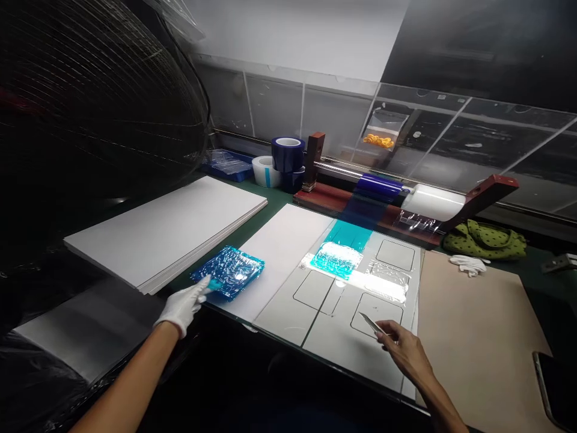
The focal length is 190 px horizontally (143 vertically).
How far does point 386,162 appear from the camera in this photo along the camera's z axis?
0.622 meters

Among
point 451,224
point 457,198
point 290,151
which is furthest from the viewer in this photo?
point 290,151

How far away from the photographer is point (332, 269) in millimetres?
547

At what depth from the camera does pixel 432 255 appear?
589mm

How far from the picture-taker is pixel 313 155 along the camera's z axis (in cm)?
58.7

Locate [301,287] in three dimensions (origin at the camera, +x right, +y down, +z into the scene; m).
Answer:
(0.037, 0.263, 0.517)

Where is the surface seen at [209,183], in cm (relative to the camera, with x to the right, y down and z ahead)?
(-31.2, -17.4, 79.1)

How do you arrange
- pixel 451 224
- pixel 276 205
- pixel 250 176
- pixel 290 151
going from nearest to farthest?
1. pixel 451 224
2. pixel 290 151
3. pixel 276 205
4. pixel 250 176

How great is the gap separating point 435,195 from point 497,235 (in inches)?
15.68

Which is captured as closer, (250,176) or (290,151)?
(290,151)

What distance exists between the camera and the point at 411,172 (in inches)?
23.93

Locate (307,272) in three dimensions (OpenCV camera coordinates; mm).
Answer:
(58, 221, 548)

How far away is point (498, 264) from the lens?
58.9 cm

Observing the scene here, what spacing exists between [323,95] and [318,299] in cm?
77.9

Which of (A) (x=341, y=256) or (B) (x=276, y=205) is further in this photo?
(B) (x=276, y=205)

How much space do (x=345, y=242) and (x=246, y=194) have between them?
17.71 inches

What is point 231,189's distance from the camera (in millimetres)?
773

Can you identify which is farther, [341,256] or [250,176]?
[250,176]

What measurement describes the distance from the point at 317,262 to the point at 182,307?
34.4cm

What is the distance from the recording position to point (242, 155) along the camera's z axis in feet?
3.011

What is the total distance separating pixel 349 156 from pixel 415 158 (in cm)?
22.0

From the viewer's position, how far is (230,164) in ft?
2.868

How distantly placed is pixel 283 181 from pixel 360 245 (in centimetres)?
46.8
